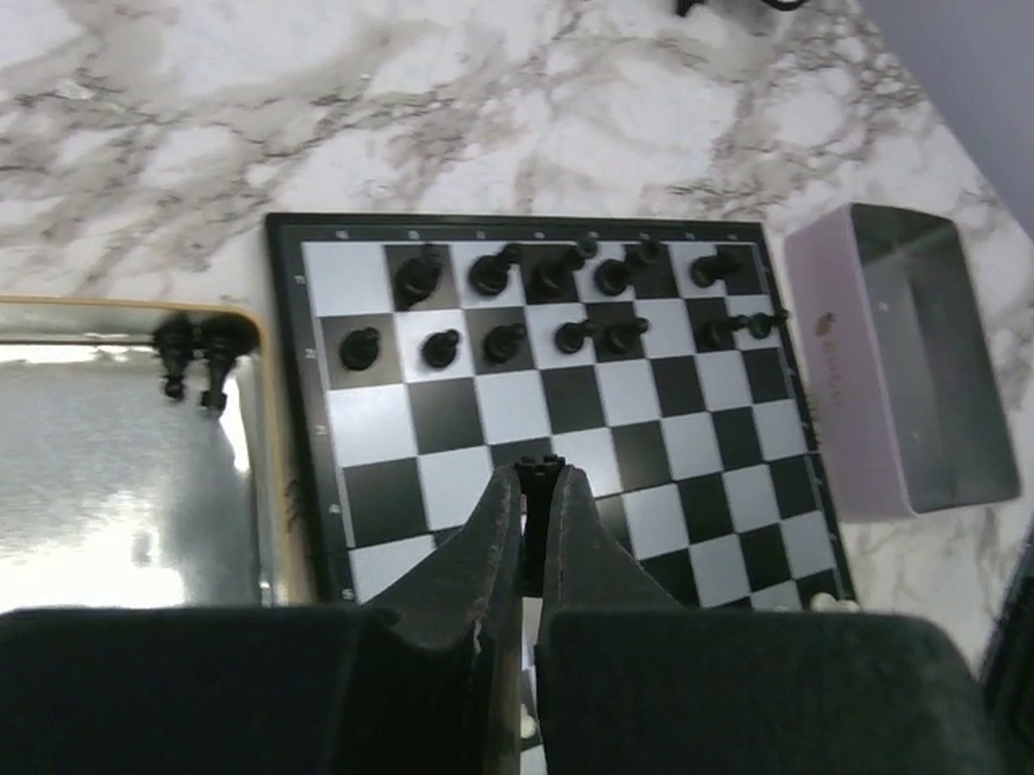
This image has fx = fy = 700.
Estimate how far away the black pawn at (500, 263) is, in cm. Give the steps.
Physical size ~ 2.9 cm
Edge pixels: (475, 289), (519, 246)
Apparent size = sqrt((519 - 475)**2 + (289 - 246)**2) = 62 px
Distance from the camera = focal length * physical size / apparent size = 700 * 2.9 / 62 = 32.7 cm
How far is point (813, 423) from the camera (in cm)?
41.1
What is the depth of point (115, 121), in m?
0.28
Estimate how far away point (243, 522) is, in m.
0.27
